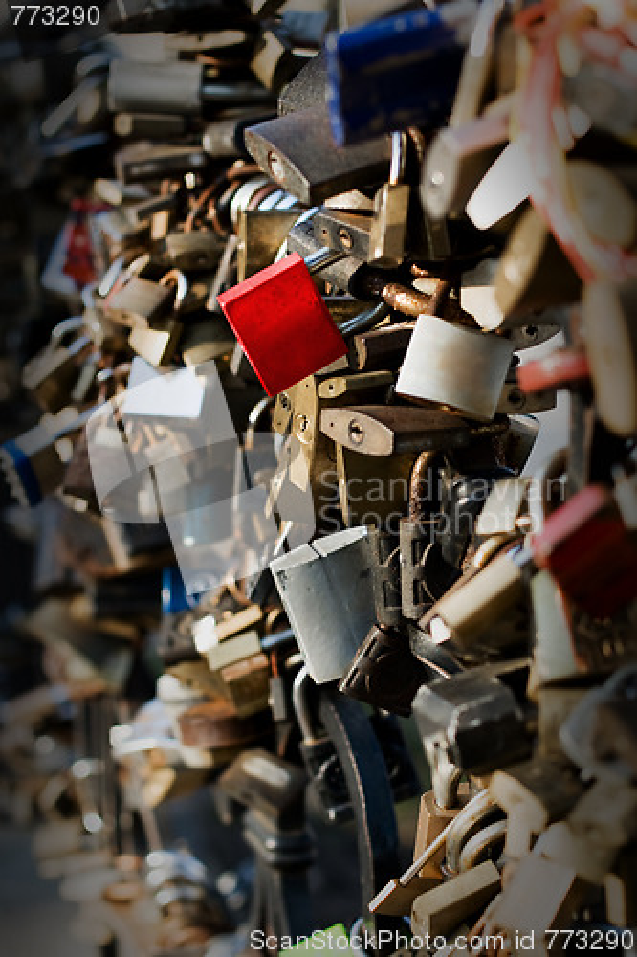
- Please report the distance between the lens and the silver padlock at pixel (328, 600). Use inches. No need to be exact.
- 19 inches
